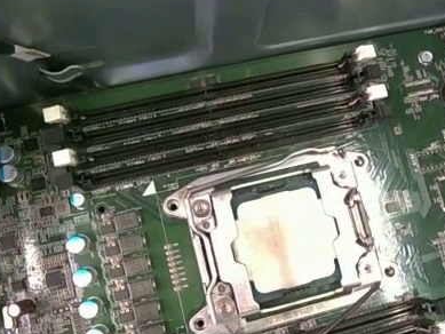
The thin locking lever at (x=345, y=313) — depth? 20.9 centimeters.
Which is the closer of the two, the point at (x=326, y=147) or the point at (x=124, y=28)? The point at (x=124, y=28).
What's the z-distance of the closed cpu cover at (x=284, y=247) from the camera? 20.7 centimeters.
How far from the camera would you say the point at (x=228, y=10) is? 18.3 centimeters.
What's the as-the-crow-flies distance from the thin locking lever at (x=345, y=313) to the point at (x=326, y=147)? 8.0 centimeters.
